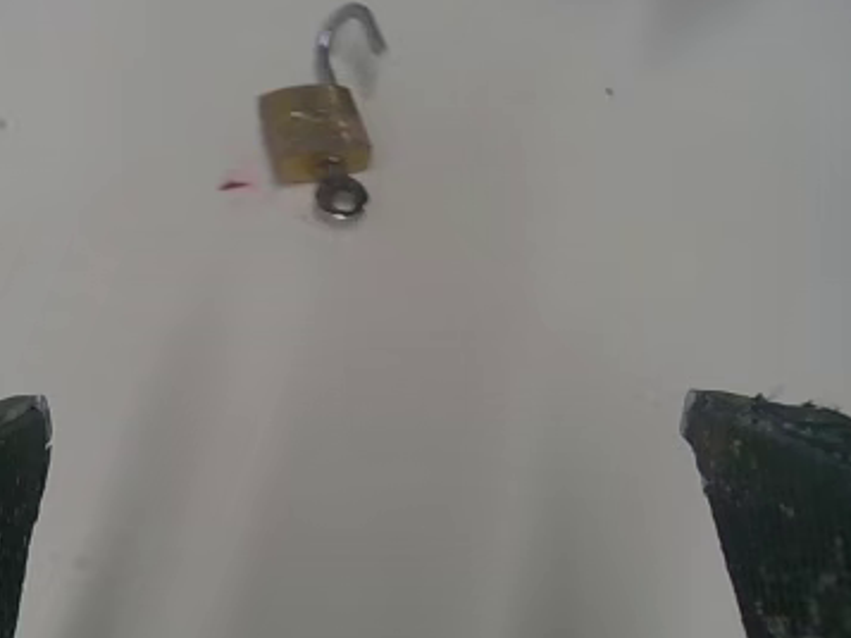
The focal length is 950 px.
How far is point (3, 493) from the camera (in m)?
0.089
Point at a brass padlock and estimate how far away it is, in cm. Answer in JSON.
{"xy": [315, 127], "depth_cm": 22.5}
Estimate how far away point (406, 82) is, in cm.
24.2
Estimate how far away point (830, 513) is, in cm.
7.7
